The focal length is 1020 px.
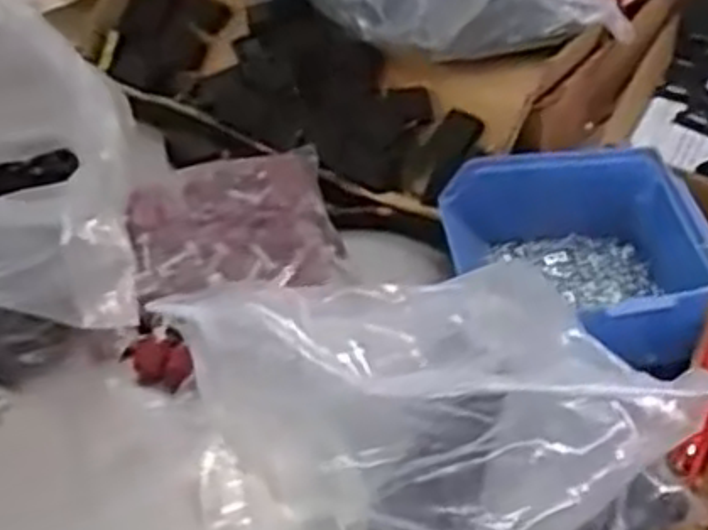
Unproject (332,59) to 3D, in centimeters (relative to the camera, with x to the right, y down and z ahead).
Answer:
(-1.3, -13.6, 67.2)

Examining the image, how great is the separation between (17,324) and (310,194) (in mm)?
174

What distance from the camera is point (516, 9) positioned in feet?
2.104

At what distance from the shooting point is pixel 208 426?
51.6 centimetres

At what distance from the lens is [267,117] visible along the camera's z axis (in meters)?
0.677

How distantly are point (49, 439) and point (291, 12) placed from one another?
314 mm

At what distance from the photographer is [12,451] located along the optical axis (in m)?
0.538

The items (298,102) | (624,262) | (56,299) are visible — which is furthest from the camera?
(298,102)

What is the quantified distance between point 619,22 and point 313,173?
9.20 inches

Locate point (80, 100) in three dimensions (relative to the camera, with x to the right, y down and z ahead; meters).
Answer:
(-0.141, -0.088, 0.558)

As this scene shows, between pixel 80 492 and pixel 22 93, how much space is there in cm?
21.0

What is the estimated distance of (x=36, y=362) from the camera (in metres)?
0.555

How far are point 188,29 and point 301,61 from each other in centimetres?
11.6

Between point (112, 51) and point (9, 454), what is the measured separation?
310 millimetres

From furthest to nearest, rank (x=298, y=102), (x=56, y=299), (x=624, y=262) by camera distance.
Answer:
(x=298, y=102) > (x=624, y=262) > (x=56, y=299)

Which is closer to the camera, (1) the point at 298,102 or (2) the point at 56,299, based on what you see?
(2) the point at 56,299

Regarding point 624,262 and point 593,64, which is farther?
point 593,64

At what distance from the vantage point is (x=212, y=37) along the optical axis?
0.730 metres

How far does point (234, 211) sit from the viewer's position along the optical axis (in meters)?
0.607

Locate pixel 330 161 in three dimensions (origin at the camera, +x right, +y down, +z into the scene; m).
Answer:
(-0.014, -0.068, 0.661)

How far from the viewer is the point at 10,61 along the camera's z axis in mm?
548

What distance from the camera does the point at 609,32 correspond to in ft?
2.228
